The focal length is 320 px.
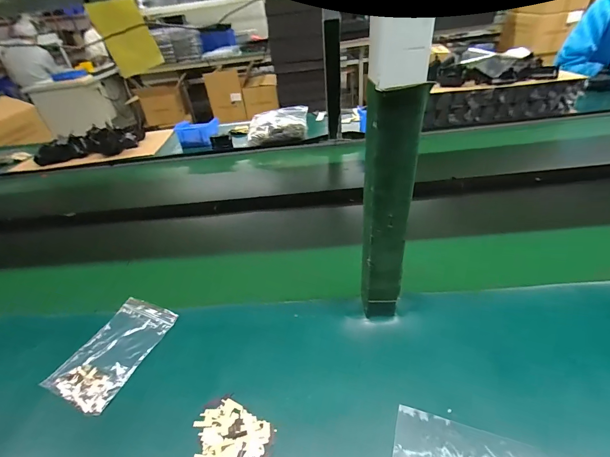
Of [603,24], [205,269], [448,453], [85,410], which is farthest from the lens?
[603,24]

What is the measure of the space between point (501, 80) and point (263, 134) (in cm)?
67.3

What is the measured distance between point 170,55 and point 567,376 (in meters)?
2.395

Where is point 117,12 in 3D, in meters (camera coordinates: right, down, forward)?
(-0.402, -0.460, 0.687)

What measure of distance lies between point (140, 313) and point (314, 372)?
27.2cm

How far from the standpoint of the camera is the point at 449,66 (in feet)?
3.124

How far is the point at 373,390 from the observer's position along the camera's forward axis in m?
0.363

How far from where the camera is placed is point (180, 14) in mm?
2040

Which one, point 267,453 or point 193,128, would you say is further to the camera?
point 193,128

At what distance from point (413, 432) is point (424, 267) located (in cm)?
35.3

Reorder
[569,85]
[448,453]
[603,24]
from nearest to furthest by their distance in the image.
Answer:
[448,453] < [569,85] < [603,24]

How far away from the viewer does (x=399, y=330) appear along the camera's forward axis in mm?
415

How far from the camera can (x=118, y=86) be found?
1956mm

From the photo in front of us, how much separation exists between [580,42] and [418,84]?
1.228 meters

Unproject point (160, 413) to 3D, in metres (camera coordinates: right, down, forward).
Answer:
(-0.168, 0.215, 0.351)

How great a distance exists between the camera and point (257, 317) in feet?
1.429

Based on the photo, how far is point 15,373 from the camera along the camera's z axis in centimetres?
38.4

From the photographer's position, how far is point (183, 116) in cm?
224.3

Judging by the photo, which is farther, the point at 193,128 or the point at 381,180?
the point at 193,128

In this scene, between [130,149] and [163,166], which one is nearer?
[130,149]

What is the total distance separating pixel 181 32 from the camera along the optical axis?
80.22 inches

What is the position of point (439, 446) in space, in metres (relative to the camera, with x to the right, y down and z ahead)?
(0.133, 0.218, 0.309)

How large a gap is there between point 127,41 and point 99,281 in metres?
0.566
